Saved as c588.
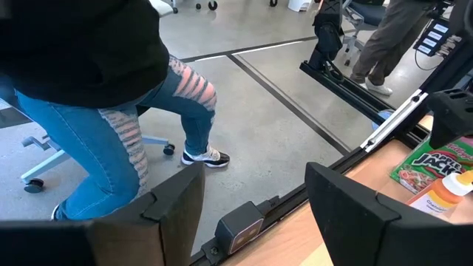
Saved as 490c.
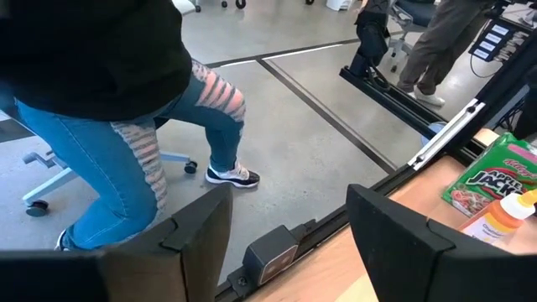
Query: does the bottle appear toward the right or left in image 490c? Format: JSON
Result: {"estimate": "right"}
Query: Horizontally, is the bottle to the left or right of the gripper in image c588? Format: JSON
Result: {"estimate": "right"}
